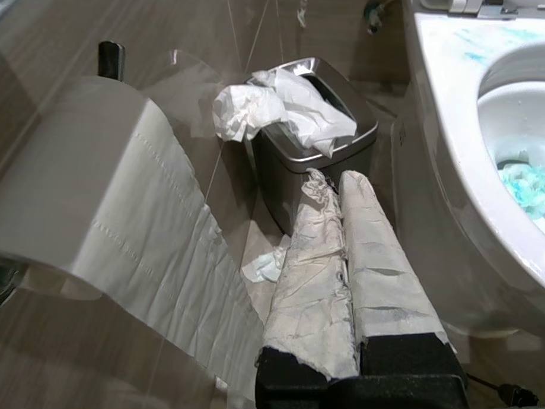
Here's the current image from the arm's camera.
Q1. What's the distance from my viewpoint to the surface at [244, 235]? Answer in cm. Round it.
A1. 85 centimetres

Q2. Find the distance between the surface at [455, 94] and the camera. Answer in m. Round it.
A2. 0.49 metres

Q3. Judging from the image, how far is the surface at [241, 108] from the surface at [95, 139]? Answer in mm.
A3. 488 millimetres

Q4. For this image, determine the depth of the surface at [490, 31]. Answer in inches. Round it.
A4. 21 inches

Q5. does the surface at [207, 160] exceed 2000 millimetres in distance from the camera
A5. nope

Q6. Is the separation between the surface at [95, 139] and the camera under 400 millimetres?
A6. yep

